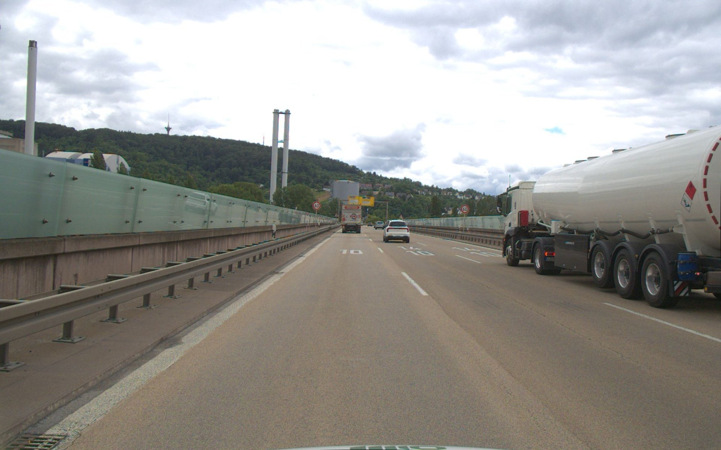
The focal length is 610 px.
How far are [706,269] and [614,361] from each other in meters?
4.73

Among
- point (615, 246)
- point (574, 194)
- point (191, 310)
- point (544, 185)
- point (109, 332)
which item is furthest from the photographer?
point (544, 185)

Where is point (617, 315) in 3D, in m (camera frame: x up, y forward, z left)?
(-1.56, 10.54, -4.36)

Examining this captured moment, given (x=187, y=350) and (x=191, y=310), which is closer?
(x=187, y=350)

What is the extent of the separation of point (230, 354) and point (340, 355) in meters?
1.26

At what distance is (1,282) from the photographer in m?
7.12

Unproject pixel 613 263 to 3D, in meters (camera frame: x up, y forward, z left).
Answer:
(-0.94, 14.20, -5.79)

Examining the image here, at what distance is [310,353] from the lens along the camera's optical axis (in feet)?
23.2

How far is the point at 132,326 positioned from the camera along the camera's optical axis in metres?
7.96

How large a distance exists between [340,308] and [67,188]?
4.77 meters

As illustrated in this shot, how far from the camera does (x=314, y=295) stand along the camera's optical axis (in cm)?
1265

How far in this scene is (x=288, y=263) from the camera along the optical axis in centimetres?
2219

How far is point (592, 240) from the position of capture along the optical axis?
15.0 m

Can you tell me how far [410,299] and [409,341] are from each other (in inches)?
171

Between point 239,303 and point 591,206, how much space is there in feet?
30.2

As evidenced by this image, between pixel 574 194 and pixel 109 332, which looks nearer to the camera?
pixel 109 332

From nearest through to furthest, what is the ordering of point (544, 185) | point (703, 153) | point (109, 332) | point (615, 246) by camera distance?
point (109, 332) → point (703, 153) → point (615, 246) → point (544, 185)

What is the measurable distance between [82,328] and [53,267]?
4.34 feet

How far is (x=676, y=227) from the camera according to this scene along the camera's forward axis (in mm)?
11847

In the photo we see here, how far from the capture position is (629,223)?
45.0 ft

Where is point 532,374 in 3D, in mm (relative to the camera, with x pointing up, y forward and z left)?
(-1480, 6123, -1677)

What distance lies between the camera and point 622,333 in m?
8.70

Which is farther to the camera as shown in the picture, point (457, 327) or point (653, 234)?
point (653, 234)
